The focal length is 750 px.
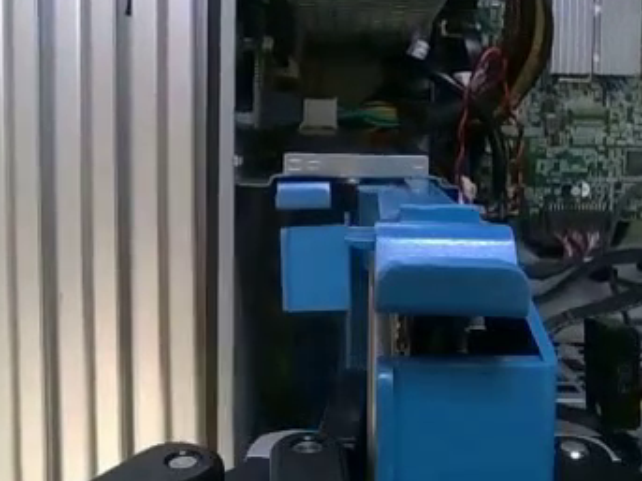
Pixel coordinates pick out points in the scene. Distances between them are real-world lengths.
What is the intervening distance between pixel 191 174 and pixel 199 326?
77 mm

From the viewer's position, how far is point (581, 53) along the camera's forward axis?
34.2 centimetres

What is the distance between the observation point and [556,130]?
349 millimetres

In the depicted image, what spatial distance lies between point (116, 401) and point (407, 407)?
0.32 m

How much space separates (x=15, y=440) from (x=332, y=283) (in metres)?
0.25

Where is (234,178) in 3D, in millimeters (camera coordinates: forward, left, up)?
(218, 25, 18)

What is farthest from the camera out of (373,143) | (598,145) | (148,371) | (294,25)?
(148,371)

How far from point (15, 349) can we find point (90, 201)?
8.4cm

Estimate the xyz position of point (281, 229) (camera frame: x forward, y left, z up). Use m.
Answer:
(0.228, 0.012, 0.004)

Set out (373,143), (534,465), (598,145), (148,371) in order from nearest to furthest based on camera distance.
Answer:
(534,465) → (373,143) → (598,145) → (148,371)

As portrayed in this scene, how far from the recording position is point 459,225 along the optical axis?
106 millimetres

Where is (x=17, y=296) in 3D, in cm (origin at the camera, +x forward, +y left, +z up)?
(38.5, 15.3, -2.8)

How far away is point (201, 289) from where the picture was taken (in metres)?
0.39

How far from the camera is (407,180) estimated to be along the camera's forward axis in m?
0.23

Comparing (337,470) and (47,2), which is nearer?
(337,470)

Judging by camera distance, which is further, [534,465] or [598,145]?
[598,145]

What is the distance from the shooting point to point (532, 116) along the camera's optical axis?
351 millimetres

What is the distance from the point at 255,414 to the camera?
0.991 feet

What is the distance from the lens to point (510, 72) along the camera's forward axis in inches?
11.39

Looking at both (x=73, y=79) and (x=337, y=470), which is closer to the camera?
(x=337, y=470)

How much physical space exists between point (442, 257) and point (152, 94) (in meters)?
0.30

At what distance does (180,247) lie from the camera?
0.38 meters

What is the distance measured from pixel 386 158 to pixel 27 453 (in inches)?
10.79
